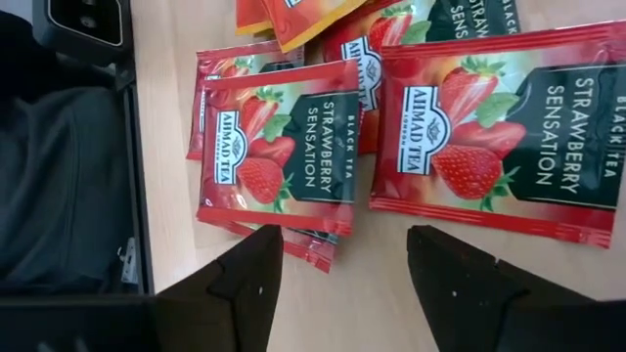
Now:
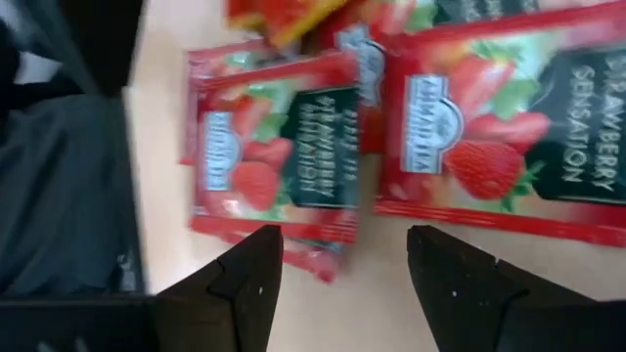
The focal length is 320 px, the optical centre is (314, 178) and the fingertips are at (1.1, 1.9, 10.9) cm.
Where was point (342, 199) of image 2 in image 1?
[340, 194]
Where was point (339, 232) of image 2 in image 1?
[336, 225]
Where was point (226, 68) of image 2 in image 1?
[234, 70]
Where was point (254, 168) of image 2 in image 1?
[260, 164]
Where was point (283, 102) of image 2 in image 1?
[288, 104]
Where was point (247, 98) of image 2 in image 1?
[254, 99]
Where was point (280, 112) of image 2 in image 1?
[285, 114]
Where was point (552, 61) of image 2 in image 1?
[528, 77]
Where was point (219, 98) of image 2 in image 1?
[227, 97]
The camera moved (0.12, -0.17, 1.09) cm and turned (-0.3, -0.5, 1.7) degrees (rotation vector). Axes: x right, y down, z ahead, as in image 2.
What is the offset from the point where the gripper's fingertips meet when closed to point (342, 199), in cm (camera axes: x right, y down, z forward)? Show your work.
Same point in image 1: (340, 194)
Lens distortion: small
Without the rotation = (340, 194) rotated by (0.3, 0.5, -1.7) degrees = (343, 192)
Disparity in y = 192 - 199 = -7 px, too small to triangulate
Estimated depth ≈ 11.0 cm
Right of the camera = (x - centre x) * depth / focal length = (342 - 314) * 11.0 / 320 = 1.0 cm
Down from the camera = (y - centre y) * depth / focal length = (199 - 178) * 11.0 / 320 = 0.7 cm
Offset = (right, down, depth) - fingertips = (1.0, 0.7, 11.0) - (1.1, 1.9, 10.9) = (-0.1, -1.2, 0.1) cm
Between the fingers? maybe
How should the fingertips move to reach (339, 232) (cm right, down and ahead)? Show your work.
Same point in image 1: (336, 225)
Lens distortion: small
Without the rotation = (336, 225) rotated by (0.3, 0.5, -1.7) degrees = (340, 223)
Disparity in y = 223 - 232 = -9 px, too small to triangulate
Estimated depth ≈ 11.1 cm
Right of the camera = (x - centre x) * depth / focal length = (339 - 314) * 11.1 / 320 = 0.9 cm
Down from the camera = (y - centre y) * depth / focal length = (232 - 178) * 11.1 / 320 = 1.9 cm
Offset = (right, down, depth) - fingertips = (0.9, 1.9, 11.1) - (1.1, 1.9, 10.9) = (-0.2, 0.0, 0.2) cm
Between the fingers? yes
